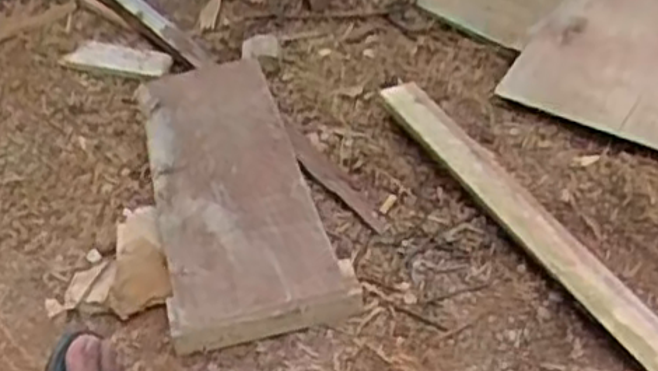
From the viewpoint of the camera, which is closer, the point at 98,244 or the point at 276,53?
the point at 98,244

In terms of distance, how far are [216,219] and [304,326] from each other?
7.64 inches

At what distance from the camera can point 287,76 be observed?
1.564 metres

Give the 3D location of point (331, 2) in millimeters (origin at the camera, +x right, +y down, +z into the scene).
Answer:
(5, -397, 1874)

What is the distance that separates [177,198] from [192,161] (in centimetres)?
9.4

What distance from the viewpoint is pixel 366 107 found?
1399 mm

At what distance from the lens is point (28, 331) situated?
1036 millimetres

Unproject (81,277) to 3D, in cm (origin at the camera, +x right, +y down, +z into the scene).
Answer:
(-30.2, 11.3, 107.9)

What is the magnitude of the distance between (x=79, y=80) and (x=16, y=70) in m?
0.143

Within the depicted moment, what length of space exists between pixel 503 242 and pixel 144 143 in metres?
0.577

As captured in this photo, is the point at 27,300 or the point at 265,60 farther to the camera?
the point at 265,60

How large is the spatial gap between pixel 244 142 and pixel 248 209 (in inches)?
6.39

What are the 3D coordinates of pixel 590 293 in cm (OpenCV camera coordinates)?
(28.1, 11.6, 92.4)

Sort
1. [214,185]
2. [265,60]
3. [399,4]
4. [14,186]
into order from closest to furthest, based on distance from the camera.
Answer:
[214,185] → [14,186] → [265,60] → [399,4]

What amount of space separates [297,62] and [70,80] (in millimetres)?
402

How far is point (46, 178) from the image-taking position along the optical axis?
4.295 ft

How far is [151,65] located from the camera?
1551mm

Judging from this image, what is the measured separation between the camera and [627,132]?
48.24 inches

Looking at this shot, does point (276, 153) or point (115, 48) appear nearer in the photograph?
point (276, 153)

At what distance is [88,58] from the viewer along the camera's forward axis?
160.9cm

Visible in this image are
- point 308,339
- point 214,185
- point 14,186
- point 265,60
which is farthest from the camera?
point 265,60

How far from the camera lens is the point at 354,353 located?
0.949 metres

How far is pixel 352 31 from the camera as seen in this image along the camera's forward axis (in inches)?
69.27
